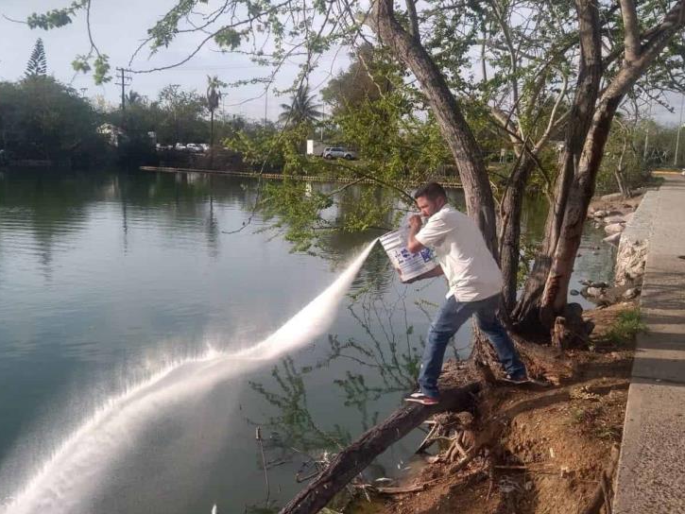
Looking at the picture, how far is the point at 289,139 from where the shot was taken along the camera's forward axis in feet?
27.9

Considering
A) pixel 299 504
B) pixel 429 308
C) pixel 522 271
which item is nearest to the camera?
pixel 299 504

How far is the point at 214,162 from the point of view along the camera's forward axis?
69.9 m

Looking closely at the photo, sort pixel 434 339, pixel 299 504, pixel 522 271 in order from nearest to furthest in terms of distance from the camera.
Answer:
1. pixel 299 504
2. pixel 434 339
3. pixel 522 271

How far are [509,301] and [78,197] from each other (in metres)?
33.2

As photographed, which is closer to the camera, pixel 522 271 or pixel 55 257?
pixel 522 271

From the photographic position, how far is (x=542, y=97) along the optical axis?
9290 mm

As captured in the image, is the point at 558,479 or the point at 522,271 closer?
the point at 558,479

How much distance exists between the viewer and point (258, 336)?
36.7 ft

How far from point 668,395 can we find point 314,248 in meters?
14.5

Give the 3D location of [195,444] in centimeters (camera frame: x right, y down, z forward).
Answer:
(-150, 191, 715)

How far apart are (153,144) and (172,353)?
68.1 metres

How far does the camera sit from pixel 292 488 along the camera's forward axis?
6377 millimetres

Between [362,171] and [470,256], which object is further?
[362,171]

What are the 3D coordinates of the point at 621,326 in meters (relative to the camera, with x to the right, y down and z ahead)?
(2.76, 0.69, 7.16)

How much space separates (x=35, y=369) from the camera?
9.32 meters

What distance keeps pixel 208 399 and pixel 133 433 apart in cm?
118

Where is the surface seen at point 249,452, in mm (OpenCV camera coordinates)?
(-928, 1954, 7055)

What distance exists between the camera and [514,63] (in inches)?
318

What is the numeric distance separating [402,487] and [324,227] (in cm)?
451

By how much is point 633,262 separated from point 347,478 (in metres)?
9.86

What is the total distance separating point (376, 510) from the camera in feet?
18.6

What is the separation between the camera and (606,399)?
5.49 meters
